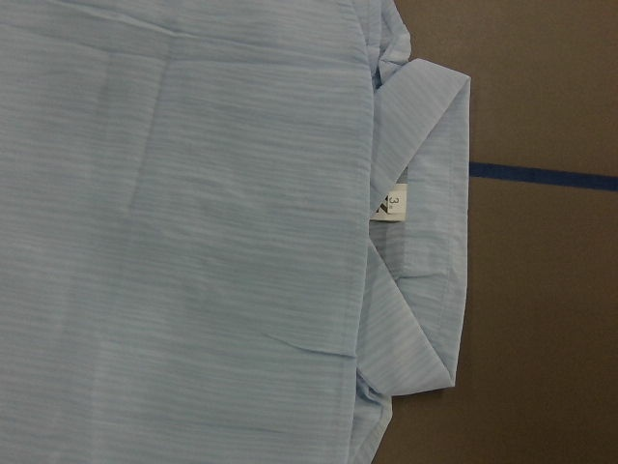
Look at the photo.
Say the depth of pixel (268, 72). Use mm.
About 303 mm.
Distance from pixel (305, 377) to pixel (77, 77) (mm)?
249 mm or so.
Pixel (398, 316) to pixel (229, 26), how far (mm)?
My estimate is 226 mm.
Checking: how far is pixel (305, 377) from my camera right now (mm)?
Roughly 274 mm.
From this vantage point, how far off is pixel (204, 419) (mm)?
271 mm, roughly.
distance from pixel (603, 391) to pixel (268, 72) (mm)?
295 mm or so.
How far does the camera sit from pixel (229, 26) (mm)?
About 309 mm.
